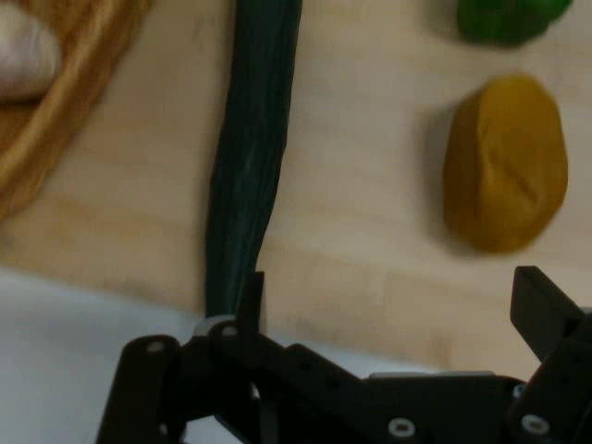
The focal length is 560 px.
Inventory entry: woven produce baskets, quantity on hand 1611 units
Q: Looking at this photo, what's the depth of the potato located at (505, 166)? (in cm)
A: 27.8
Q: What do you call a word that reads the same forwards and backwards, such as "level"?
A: It is called a palindrome.
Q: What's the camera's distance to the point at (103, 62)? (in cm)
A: 29.8
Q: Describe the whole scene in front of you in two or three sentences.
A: You are looking down at a pale wooden surface with a long dark green cucumber on it and a lumpy yellowish-brown object to its right. Part of a woven basket with a whitish item inside is at the upper left, and a bright green object is cut off at the top right. Your black gripper fingers reach in from the bottom, where a plain white area borders the wood.
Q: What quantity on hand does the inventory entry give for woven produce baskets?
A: 1611 units
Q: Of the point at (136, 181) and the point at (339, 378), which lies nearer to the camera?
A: point at (339, 378)
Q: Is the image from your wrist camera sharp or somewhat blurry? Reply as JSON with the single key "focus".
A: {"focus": "somewhat blurry"}
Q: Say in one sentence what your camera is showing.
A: A black gripper is held over a light wooden surface with a long dark green cucumber, a yellowish-brown potato-like item, part of a green item and a woven basket holding something pale.
